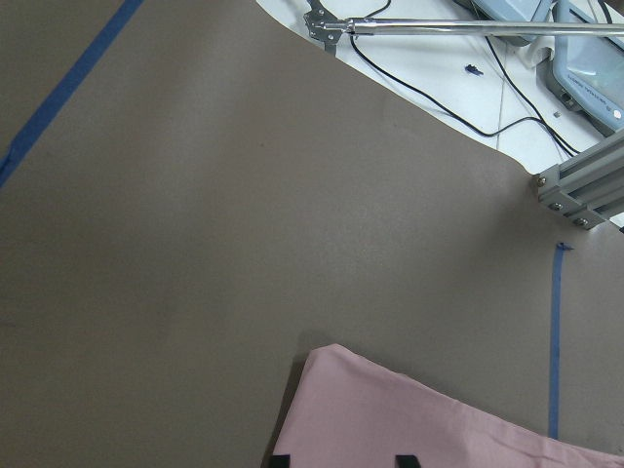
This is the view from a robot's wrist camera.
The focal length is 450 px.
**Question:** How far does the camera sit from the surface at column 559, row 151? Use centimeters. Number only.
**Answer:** 66.2

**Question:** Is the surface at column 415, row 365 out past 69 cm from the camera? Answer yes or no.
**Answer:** no

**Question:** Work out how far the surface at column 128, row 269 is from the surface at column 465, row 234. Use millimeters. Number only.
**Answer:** 256

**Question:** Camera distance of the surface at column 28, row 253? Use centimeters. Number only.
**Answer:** 23.2

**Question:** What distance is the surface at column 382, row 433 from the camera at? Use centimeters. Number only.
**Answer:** 27.7

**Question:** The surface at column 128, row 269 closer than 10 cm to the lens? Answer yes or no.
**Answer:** no

